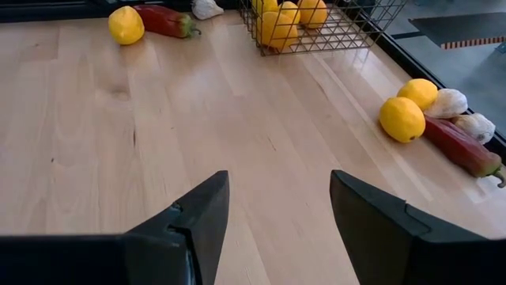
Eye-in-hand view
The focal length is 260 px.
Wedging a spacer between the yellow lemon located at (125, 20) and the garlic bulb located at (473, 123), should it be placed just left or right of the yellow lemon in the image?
right

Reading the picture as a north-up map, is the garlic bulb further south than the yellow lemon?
yes

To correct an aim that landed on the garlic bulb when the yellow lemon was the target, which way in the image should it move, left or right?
left

